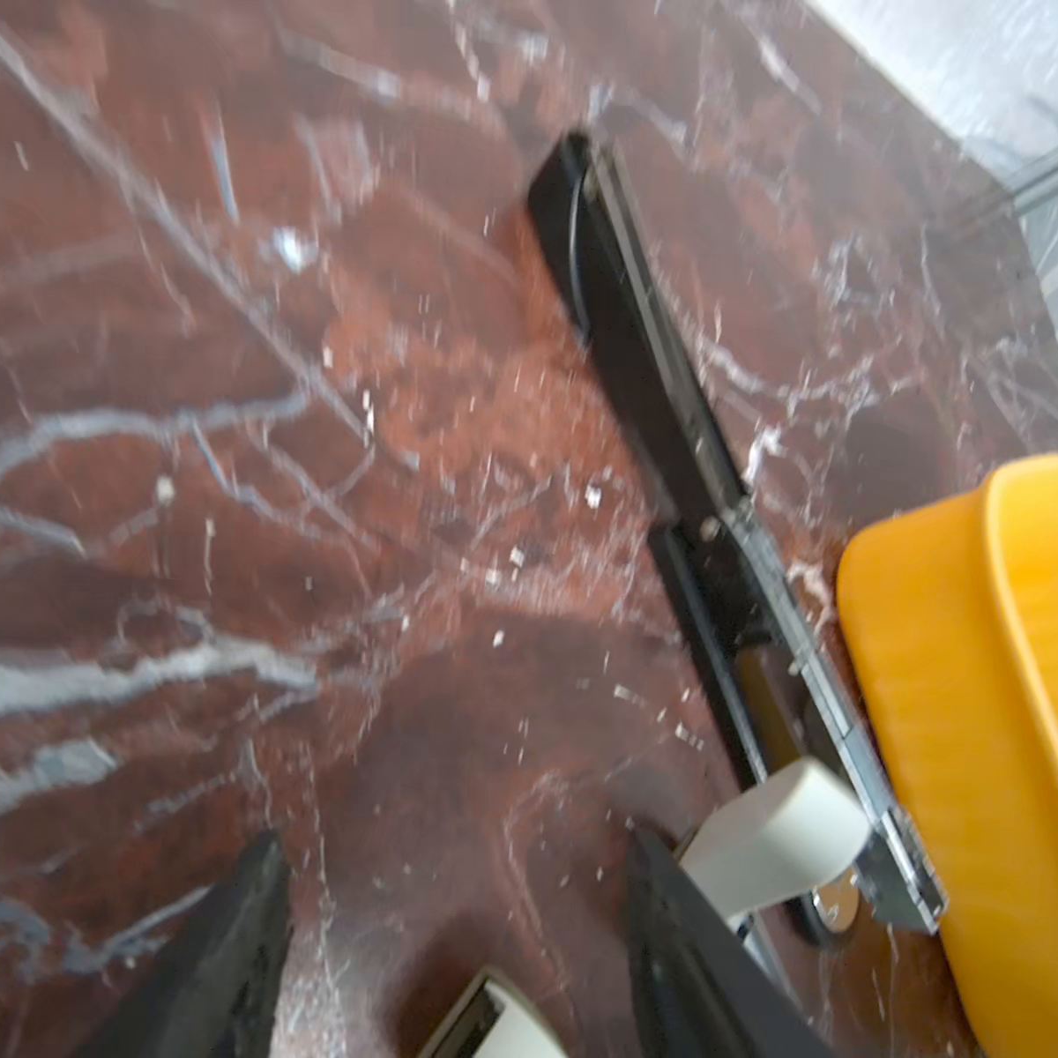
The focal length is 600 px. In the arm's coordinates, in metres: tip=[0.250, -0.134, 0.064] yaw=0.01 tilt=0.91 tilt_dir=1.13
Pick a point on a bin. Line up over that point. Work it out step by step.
Bin: pixel (1041, 733)
Where the gripper would land: (328, 827)
Gap right in the image ≈ 0.228 m
Gap up in the image ≈ 0.020 m
Image right, in the arm's axes = (cos(yaw), sin(yaw)) = (cos(0.01), sin(0.01)) = (1.000, 0.010)
Image up, in the arm's axes = (-sin(yaw), cos(yaw)) = (-0.010, 1.000)
Move = gap right * image right + gap up * image up = 0.228 * (1.000, 0.010) + 0.020 * (-0.010, 1.000) = (0.228, 0.022) m
New position = tip + move = (0.250, -0.134) + (0.228, 0.022) = (0.478, -0.112) m
Length of the move = sqrt(0.228^2 + 0.022^2) = 0.229 m
Already lined up (within 0.02 m)? 0.229 >= 0.02, so no
